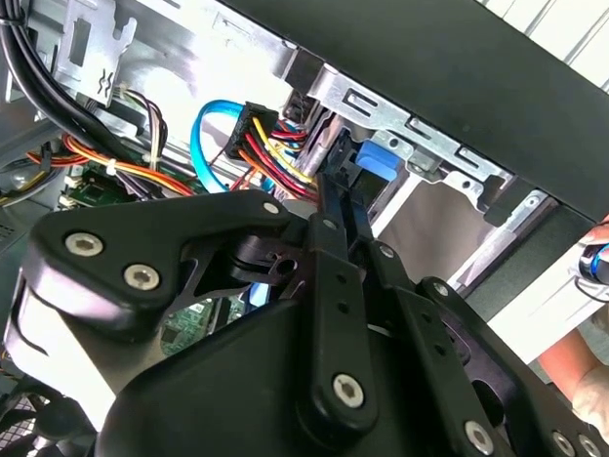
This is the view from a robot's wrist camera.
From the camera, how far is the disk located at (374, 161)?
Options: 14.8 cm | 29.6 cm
14.8 cm
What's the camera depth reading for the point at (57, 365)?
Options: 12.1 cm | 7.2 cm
7.2 cm
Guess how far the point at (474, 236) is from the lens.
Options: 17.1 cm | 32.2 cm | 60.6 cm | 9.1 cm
17.1 cm
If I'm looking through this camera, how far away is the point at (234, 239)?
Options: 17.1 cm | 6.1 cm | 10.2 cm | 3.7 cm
10.2 cm
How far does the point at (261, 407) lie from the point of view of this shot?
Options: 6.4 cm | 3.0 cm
6.4 cm
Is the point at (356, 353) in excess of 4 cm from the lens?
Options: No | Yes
Yes
